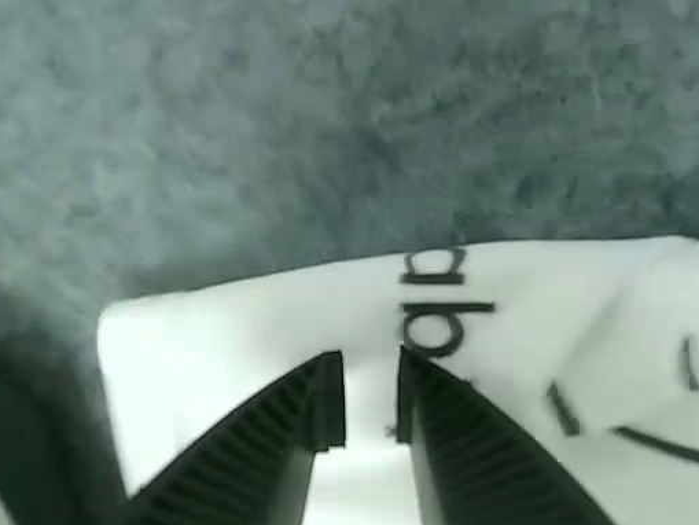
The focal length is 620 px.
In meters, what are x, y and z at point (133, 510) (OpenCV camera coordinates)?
(-0.031, 0.035, 0.090)

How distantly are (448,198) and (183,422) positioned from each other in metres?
0.083

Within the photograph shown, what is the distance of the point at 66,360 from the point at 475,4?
0.130 m

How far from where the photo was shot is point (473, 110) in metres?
0.133

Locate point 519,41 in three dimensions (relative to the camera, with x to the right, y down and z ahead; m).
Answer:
(0.035, -0.045, 0.128)

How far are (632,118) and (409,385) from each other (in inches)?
2.86

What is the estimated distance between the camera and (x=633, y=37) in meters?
0.125

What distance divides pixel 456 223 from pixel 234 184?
0.170 feet

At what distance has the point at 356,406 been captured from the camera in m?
0.144

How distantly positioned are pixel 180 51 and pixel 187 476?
0.293ft

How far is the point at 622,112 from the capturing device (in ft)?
0.426

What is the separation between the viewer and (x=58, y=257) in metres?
0.155

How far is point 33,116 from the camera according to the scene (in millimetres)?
146

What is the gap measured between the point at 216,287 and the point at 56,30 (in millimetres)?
66

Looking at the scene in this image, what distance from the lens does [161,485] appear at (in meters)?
0.094

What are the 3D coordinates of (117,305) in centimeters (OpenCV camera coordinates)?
(-5.7, 1.1, 15.5)

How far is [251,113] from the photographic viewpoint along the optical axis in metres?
0.139

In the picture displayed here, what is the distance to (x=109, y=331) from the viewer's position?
153 millimetres
